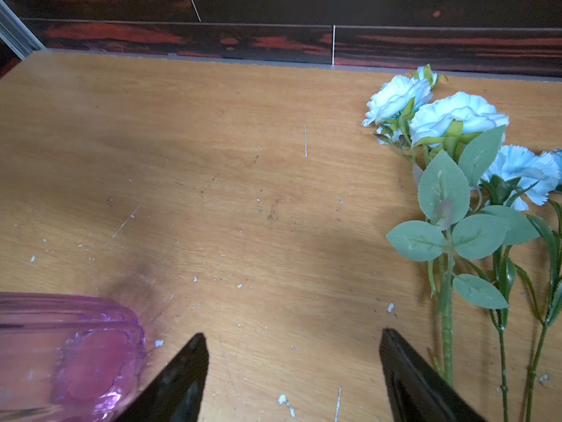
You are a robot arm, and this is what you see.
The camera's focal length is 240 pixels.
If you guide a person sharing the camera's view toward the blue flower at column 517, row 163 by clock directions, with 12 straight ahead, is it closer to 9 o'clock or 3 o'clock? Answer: 3 o'clock.
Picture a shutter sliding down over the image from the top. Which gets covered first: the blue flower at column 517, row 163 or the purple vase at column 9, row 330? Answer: The blue flower.
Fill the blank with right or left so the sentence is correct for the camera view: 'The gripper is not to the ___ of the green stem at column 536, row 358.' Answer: Right.
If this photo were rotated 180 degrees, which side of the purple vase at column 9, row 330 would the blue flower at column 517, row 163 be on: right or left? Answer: Left.
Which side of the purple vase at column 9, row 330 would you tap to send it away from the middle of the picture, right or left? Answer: Right.
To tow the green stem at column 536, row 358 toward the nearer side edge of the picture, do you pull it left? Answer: No.
